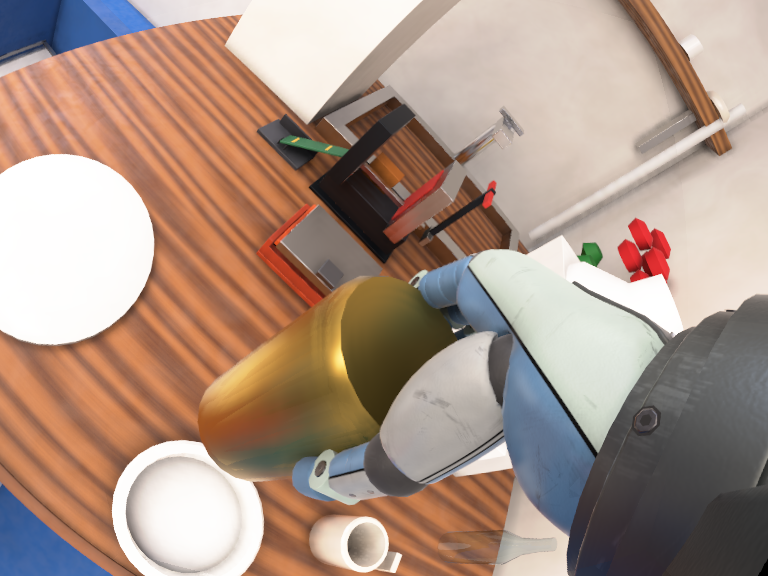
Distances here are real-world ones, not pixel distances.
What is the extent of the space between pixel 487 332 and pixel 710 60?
6.544 ft

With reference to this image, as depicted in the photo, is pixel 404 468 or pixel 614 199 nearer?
pixel 404 468

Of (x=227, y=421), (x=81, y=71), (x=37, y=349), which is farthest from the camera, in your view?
(x=81, y=71)

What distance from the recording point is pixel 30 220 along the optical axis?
40.3 cm

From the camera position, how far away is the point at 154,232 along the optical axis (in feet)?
1.885

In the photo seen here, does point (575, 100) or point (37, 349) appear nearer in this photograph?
point (37, 349)

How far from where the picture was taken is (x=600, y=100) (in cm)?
140.9

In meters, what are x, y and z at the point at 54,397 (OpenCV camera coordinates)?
(-0.440, 0.146, 0.371)

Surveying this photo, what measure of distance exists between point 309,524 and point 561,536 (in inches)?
24.72

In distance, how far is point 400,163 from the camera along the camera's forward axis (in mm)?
1221

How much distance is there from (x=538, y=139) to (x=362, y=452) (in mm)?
1864

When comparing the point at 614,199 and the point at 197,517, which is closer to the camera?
the point at 197,517

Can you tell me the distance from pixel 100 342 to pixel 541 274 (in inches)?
22.72

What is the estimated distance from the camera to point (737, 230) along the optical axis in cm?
89.7

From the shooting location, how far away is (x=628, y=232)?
4.605 ft

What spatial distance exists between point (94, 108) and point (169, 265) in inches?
15.18

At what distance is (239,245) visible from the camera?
2.250 feet

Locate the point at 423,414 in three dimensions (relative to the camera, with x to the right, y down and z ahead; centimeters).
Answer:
(0.8, 2.7, 7.8)

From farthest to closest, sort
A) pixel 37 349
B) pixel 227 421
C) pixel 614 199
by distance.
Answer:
pixel 614 199
pixel 37 349
pixel 227 421

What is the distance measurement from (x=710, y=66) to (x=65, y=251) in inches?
87.36

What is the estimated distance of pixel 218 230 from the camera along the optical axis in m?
0.667

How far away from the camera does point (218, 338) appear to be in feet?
1.918

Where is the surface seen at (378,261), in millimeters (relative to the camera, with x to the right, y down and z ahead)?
(-13, -64, 934)
